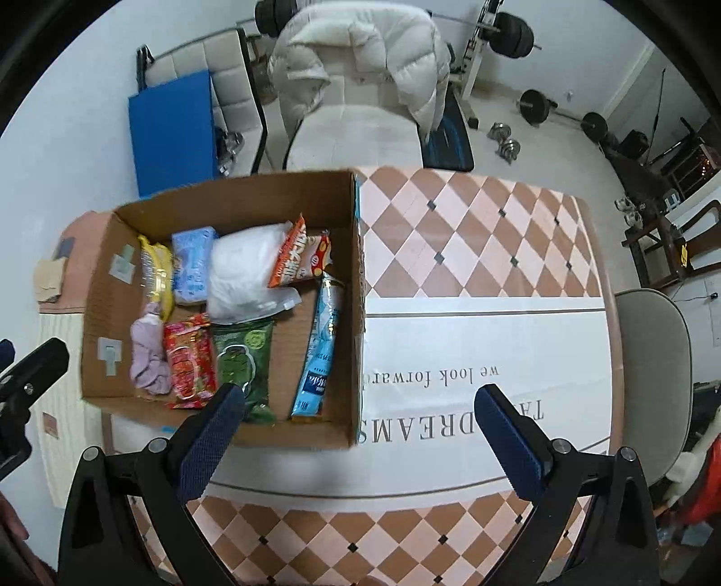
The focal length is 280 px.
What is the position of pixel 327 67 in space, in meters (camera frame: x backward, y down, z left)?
(-0.666, -0.783, 0.094)

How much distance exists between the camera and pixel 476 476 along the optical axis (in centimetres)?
27.3

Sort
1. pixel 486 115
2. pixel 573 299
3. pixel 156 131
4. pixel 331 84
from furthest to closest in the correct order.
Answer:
pixel 486 115 > pixel 331 84 > pixel 156 131 > pixel 573 299

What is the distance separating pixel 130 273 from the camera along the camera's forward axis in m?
0.298

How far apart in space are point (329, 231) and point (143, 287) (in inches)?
11.43

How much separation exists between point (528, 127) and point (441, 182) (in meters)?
1.863

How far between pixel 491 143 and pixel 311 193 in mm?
1586

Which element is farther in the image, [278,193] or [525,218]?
[525,218]

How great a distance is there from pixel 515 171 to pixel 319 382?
160.8 centimetres

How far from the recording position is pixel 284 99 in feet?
2.582

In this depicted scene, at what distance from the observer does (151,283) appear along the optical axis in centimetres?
28.7

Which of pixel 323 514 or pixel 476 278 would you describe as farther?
pixel 476 278

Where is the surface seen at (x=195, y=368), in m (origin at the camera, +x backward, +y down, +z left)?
(-0.259, 0.070, 0.175)

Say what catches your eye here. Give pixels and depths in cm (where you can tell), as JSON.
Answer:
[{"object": "orange snack bag", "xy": [294, 259], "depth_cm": 25.9}, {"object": "white bag", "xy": [245, 275], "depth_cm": 27.0}, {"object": "open cardboard box", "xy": [357, 316]}, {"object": "green pack", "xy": [244, 355], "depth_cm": 26.5}, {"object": "red pack", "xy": [189, 361], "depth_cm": 26.2}, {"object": "table", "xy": [472, 234], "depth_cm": 35.2}]

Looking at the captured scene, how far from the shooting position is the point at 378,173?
0.373m

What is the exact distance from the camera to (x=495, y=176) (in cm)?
123.9

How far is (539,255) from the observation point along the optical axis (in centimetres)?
34.7

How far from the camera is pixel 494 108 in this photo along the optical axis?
1.427 m
